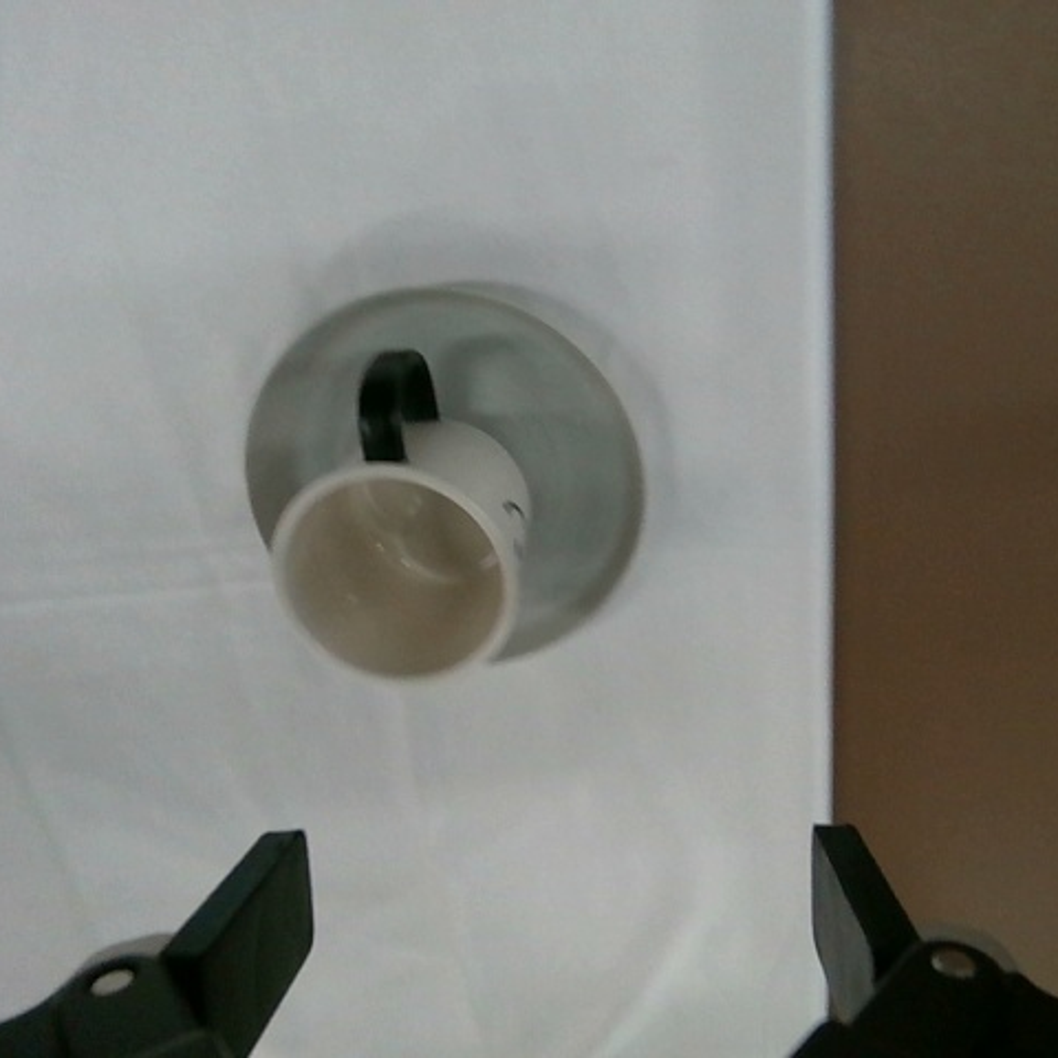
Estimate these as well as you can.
[request] how wide the white mug at column 400, row 549 is in metres? Answer in JSON.
[reply] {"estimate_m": 0.08}
[request] What's the 3D distance the black loop handle at column 395, row 395 to the white mug at column 400, row 549 in metres? Answer in JSON.
[reply] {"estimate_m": 0.11}
